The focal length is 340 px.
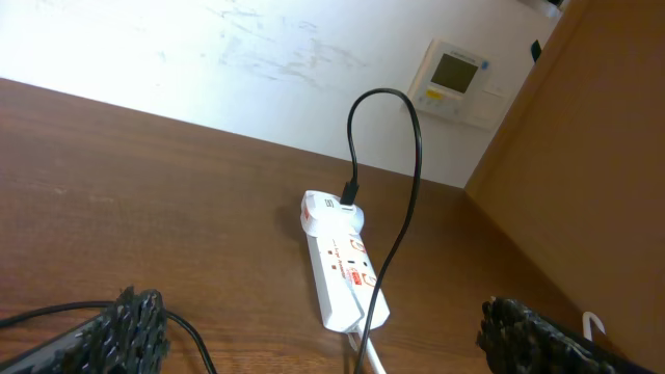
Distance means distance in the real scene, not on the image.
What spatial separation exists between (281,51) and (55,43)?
1.066 feet

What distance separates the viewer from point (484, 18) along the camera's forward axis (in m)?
0.60

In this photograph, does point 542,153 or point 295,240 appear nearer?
point 295,240

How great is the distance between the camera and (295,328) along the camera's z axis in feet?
0.98

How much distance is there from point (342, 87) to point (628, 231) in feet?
1.57

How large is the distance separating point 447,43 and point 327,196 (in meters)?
0.40

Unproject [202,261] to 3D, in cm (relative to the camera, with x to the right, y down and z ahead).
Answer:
(-12.4, 7.4, 32.9)

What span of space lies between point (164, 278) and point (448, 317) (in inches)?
11.94

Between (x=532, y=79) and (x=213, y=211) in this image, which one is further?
(x=532, y=79)

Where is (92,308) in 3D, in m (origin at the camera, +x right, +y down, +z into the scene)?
(-0.178, 0.092, 0.252)

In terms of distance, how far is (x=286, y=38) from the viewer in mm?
548

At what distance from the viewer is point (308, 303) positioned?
0.33 m

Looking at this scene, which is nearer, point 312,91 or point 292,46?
point 292,46

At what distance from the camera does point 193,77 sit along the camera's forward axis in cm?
54.7

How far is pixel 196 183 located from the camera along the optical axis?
43.7 cm

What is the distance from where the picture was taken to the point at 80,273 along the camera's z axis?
0.892ft

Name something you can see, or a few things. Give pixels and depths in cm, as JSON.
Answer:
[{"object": "wooden panel", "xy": [592, 156], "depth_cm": 52.2}, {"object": "socket", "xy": [343, 272], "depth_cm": 34.7}, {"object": "wall thermostat", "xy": [451, 72], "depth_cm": 63.2}]

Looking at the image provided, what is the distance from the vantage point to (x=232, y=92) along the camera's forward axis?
0.57m
